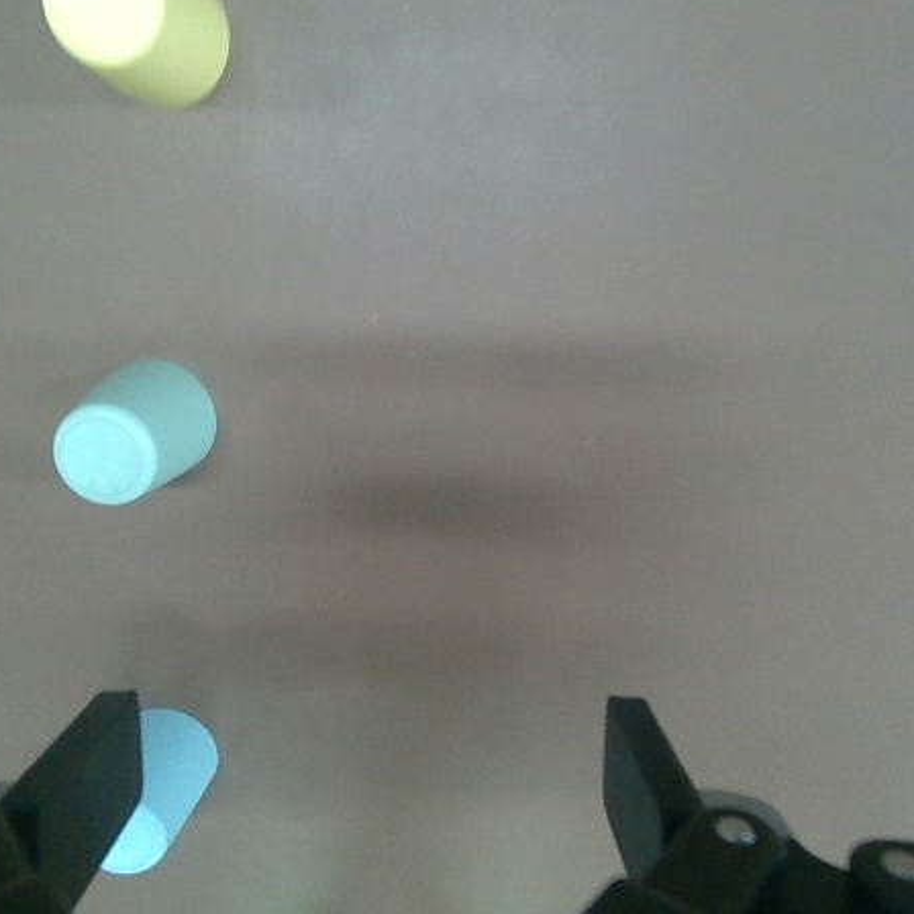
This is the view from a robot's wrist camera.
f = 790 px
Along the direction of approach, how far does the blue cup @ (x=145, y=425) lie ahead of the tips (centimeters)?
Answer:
Something like 26.1 centimeters.
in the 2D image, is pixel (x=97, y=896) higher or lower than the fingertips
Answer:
In the 2D image, pixel (x=97, y=896) appears lower than the fingertips.
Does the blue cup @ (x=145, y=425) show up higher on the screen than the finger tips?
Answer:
Yes.
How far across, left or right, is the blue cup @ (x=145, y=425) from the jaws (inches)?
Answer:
Should be 5.5 inches to the left.
